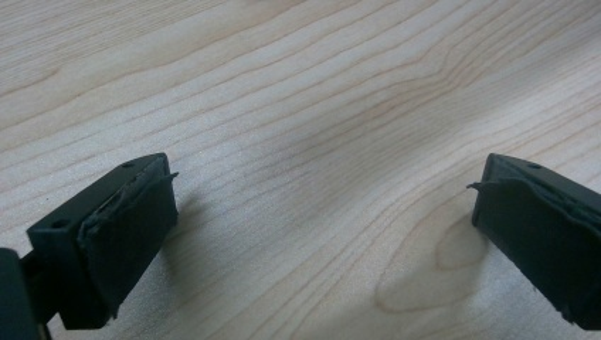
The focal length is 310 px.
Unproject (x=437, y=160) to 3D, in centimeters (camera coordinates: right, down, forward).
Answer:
(4.8, -0.3, 10.9)

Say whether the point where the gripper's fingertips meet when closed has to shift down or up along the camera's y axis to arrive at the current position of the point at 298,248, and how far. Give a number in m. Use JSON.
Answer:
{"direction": "down", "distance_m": 0.023}

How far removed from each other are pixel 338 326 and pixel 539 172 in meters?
0.066

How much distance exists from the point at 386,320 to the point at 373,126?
0.065 m

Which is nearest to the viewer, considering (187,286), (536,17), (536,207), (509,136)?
(536,207)

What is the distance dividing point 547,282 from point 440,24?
0.109m

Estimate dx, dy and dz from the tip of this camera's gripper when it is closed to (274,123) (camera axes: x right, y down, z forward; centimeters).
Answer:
(-1.9, -1.9, 0.1)

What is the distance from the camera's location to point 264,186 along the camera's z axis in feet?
0.342

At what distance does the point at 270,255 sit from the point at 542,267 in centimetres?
6.9

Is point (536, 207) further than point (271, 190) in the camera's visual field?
No

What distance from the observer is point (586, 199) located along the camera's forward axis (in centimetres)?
6.1

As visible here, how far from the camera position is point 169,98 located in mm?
115

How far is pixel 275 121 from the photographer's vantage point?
113 millimetres

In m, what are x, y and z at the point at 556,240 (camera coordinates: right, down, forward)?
(0.052, 0.014, 0.062)

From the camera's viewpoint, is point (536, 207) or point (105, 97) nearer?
point (536, 207)

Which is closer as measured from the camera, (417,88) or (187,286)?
(187,286)

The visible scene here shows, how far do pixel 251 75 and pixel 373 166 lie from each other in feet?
0.191

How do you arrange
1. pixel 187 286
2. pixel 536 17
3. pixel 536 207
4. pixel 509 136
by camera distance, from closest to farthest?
pixel 536 207 < pixel 187 286 < pixel 509 136 < pixel 536 17

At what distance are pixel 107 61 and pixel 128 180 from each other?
0.078 meters

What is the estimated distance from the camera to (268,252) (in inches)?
3.79

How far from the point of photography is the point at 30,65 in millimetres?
119

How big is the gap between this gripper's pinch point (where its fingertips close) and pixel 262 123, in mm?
30

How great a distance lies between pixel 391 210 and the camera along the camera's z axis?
102 mm

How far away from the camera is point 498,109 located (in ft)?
0.383

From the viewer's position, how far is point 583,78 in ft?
0.401

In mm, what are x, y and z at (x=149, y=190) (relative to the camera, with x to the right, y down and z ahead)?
(-36, 5, 73)

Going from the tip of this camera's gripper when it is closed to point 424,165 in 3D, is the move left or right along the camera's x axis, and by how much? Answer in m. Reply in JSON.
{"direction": "right", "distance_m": 0.034}
